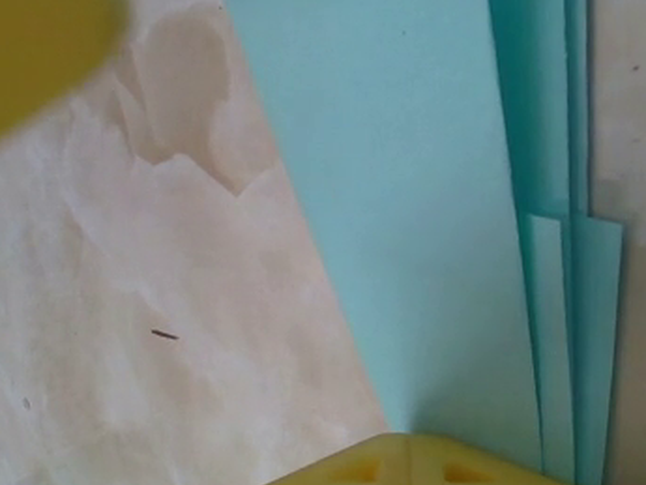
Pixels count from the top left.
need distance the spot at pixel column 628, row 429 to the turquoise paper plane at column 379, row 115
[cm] around 4 centimeters
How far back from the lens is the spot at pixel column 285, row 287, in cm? around 11 centimeters
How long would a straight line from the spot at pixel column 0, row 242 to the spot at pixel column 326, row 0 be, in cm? around 15 centimeters
